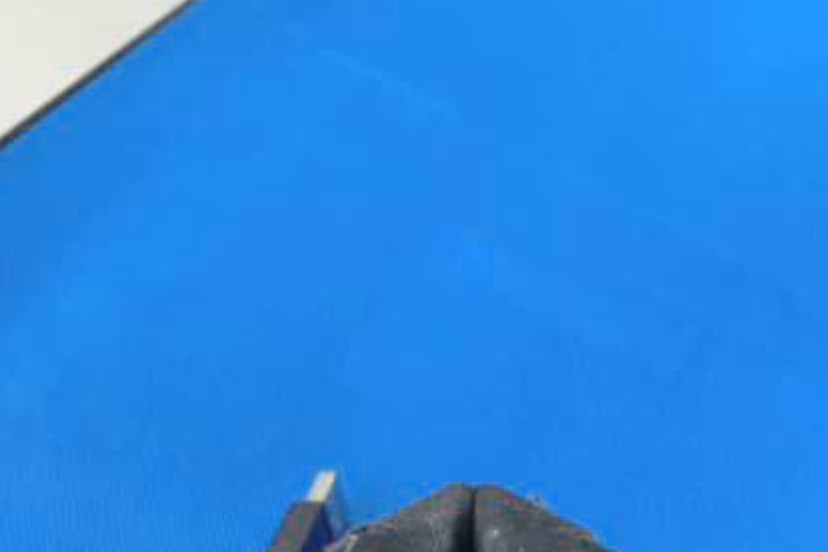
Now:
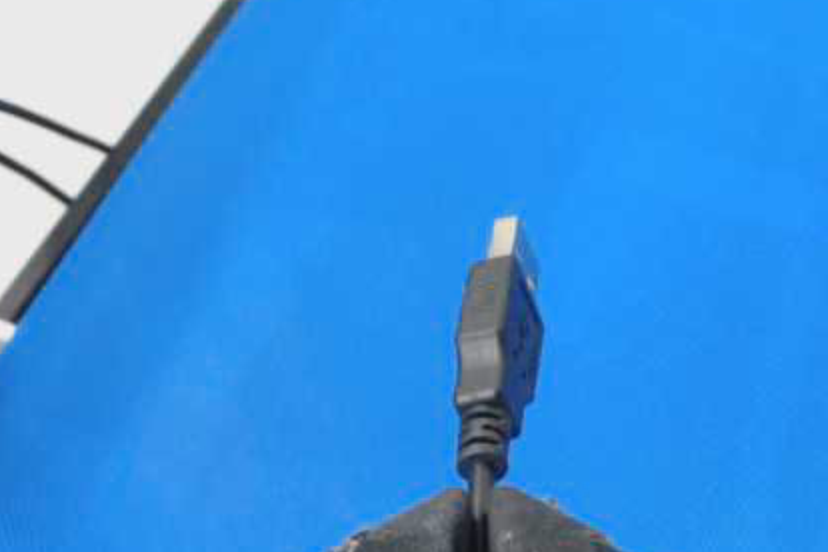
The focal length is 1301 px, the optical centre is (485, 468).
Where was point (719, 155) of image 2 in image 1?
[541, 284]
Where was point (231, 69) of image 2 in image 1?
[102, 125]
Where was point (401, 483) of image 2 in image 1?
[180, 509]
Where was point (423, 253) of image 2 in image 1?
[248, 313]
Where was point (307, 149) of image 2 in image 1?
[158, 205]
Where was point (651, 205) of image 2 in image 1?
[471, 313]
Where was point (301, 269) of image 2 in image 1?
[127, 305]
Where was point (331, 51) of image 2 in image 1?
[201, 129]
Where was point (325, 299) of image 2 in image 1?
[144, 335]
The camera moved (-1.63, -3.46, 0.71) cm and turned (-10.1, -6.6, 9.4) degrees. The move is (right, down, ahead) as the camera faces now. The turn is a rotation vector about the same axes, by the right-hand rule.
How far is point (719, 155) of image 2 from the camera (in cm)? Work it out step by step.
In image 1: (541, 284)
Lens distortion: small
With the camera's turn undone = (541, 284) rotated by (10.1, 6.6, -9.4) degrees = (646, 19)
Parallax in y = 19 - 155 = -136 px
Pixels from centre = 19 - 468 = -449 px
Depth = (focal length * move down - pixels from centre * move ahead) / parallax = (1301 * (-3.46) - (-449) * 0.71) / (-136) = (-4501.46 - (-318.79)) / (-136) = -4182.67 / (-136) = 30.8 cm
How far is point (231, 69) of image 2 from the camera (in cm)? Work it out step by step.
In image 1: (102, 125)
Lens distortion: small
With the camera's turn undone = (102, 125) rotated by (10.1, 6.6, -9.4) degrees = (171, -60)
Parallax in y = -60 - 69 = -129 px
Pixels from centre = -60 - 468 = -528 px
Depth = (focal length * move down - pixels from centre * move ahead) / parallax = (1301 * (-3.46) - (-528) * 0.71) / (-129) = (-4501.46 - (-374.88)) / (-129) = -4126.58 / (-129) = 32.0 cm
